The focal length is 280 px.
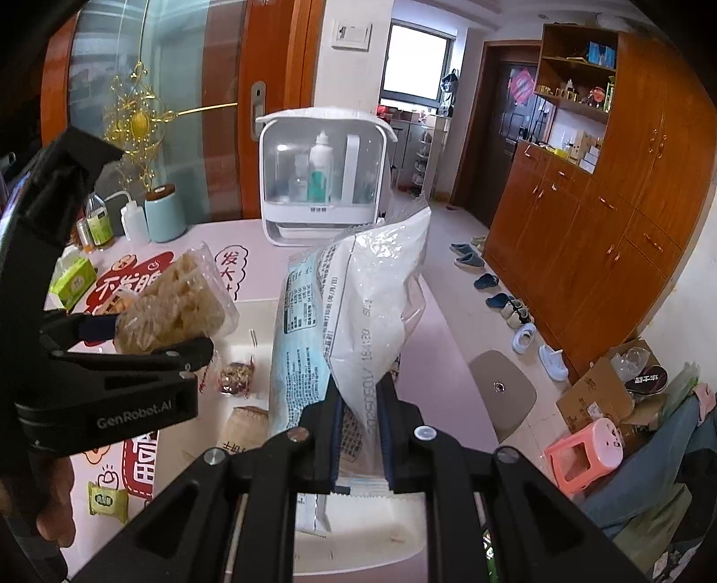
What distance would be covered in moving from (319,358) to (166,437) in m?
0.21

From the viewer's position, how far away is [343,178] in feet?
1.63

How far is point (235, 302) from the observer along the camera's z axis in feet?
1.09

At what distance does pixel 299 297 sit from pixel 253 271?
40.3 cm

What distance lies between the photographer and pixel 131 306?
142mm

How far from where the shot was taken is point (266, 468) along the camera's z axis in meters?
0.06

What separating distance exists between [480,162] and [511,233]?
1378 millimetres

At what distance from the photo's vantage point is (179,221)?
57.7cm

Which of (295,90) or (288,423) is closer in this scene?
(288,423)

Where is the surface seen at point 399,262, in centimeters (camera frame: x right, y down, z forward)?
(1.8, -2.1, 12.0)

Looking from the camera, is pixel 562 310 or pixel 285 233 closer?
pixel 285 233

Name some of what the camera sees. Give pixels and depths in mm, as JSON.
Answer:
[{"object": "blue-and-white printed bag", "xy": [359, 305], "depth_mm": 115}, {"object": "tray", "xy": [381, 529], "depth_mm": 226}]

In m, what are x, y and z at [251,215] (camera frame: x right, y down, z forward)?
(-0.307, -0.263, 0.705)

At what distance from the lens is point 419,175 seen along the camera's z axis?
9.613 feet

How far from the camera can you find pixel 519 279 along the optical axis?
67.42 inches

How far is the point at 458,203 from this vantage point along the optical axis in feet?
9.76

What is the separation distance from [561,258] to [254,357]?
67.61 inches

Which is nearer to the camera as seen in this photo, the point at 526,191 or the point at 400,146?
the point at 526,191
